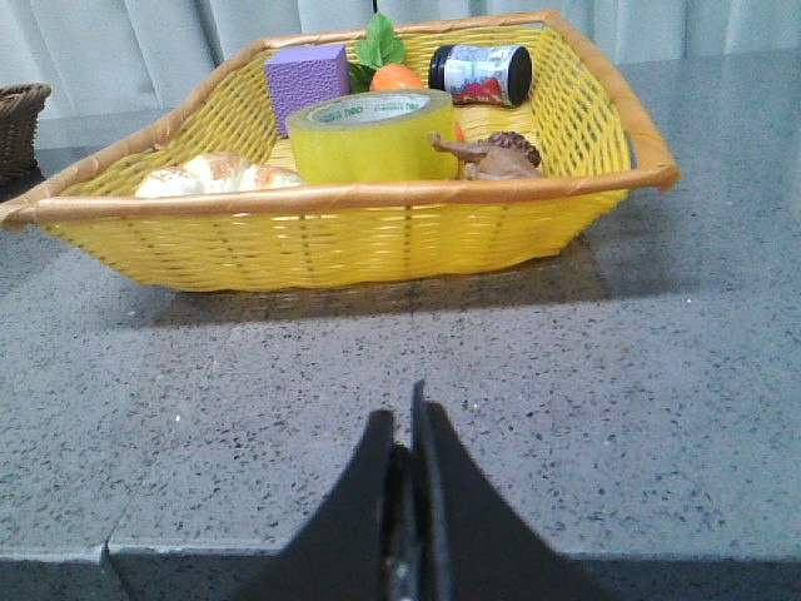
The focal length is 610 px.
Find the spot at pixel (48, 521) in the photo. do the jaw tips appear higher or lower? higher
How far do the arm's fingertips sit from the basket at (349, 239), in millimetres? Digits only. 172
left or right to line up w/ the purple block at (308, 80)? left
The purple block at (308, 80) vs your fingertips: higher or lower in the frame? higher
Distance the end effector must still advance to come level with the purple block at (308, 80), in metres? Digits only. 0.430
